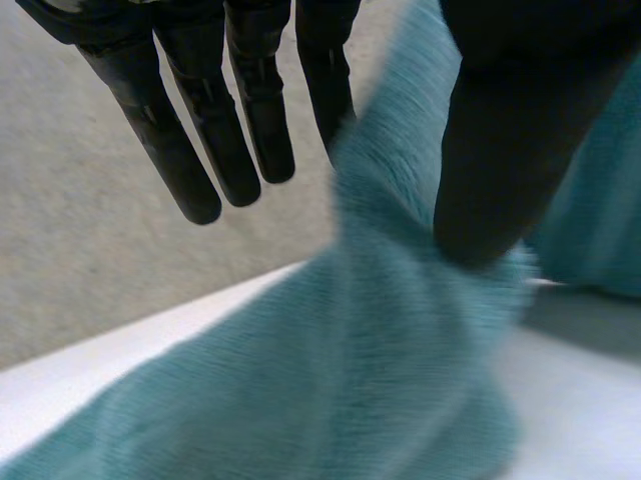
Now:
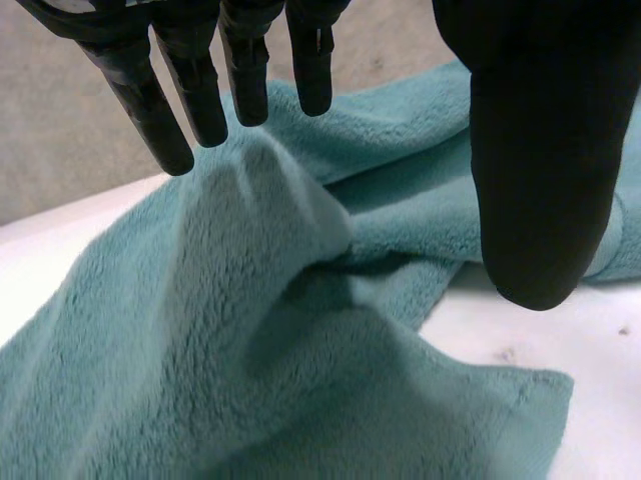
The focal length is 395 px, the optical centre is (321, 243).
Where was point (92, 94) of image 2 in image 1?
[12, 253]
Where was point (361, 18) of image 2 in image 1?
[313, 169]
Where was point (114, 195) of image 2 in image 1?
[23, 374]
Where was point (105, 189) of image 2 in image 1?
[12, 364]
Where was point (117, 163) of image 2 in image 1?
[34, 331]
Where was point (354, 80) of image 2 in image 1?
[310, 226]
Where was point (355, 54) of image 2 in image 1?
[309, 202]
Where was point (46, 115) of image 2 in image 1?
out of view
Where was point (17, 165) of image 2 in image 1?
out of view
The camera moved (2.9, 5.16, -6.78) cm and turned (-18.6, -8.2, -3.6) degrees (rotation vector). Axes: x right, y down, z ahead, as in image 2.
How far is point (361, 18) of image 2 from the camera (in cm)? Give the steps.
Match in image 1: (313, 169)
Lens distortion: small
With the camera's turn undone = (313, 169) rotated by (18.6, 8.2, 3.6) degrees = (383, 22)
Disparity in x = 383 - 361 = 22 px
Pixels from centre = 383 - 321 = 62 px
Depth = (focal length * move right - pixels from centre * move ahead) / disparity = (395 * 2.9 - 62 * (-6.78)) / 22 = (1145.5 - (-420.36)) / 22 = 1565.86 / 22 = 71.2 cm
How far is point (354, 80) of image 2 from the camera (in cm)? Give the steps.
Match in image 1: (310, 226)
Lens distortion: small
With the camera's turn undone = (310, 226) rotated by (18.6, 8.2, 3.6) degrees = (374, 91)
Disparity in x = 374 - 354 = 20 px
Pixels from centre = 374 - 321 = 53 px
Depth = (focal length * move right - pixels from centre * move ahead) / disparity = (395 * 2.9 - 53 * (-6.78)) / 20 = (1145.5 - (-359.34)) / 20 = 1504.84 / 20 = 75.2 cm
